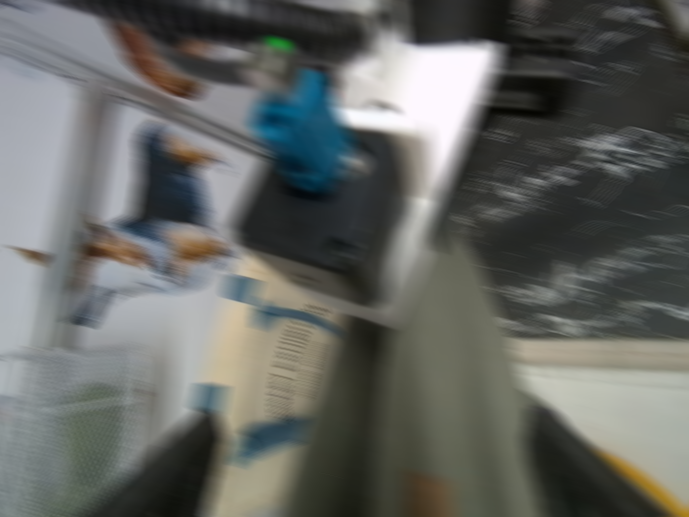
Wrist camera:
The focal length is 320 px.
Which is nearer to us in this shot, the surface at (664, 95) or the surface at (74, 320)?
It looks like the surface at (664, 95) is nearer.
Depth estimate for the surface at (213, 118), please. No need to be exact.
715 mm, roughly.
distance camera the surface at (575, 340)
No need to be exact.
Roughly 357 mm from the viewpoint.
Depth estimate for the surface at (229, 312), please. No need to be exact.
Estimated at 499 mm.
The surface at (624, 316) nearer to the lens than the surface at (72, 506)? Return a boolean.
true
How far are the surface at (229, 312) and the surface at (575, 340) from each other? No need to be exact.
Somewhere around 462 mm.
